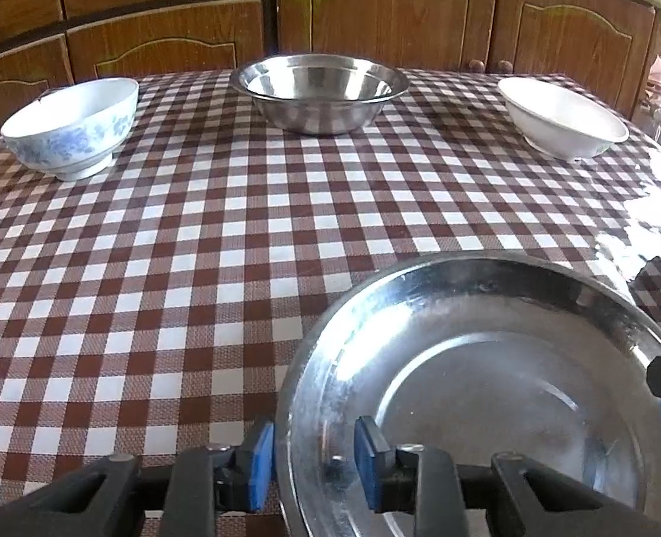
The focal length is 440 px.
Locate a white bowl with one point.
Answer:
[564, 118]

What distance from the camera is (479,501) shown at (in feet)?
0.285

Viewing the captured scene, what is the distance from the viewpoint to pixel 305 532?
0.365ft

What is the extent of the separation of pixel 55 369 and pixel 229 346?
9.8cm

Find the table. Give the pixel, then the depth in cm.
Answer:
[140, 278], 25.2 cm

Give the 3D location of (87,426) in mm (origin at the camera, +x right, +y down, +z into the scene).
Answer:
(-115, 72, 176)

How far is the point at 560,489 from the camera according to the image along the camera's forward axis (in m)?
0.074

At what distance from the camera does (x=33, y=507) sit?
59 millimetres

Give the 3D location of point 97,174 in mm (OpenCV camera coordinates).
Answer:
(-203, -89, 346)

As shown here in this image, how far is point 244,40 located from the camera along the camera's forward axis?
27.20 inches

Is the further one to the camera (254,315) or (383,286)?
(254,315)

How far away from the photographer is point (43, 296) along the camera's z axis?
0.776 feet

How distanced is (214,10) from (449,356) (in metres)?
0.712

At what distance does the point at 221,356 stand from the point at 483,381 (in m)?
0.127

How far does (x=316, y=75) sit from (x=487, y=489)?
0.442 m

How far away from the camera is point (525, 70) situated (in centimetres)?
72.6

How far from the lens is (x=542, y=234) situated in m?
0.293

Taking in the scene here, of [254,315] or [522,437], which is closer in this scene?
[522,437]

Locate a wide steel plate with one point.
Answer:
(526, 397)

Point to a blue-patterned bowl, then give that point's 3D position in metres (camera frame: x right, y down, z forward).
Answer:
(72, 130), at (-0.191, -0.110, 0.281)

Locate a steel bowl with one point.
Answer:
(321,94)

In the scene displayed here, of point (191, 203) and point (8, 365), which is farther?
point (191, 203)
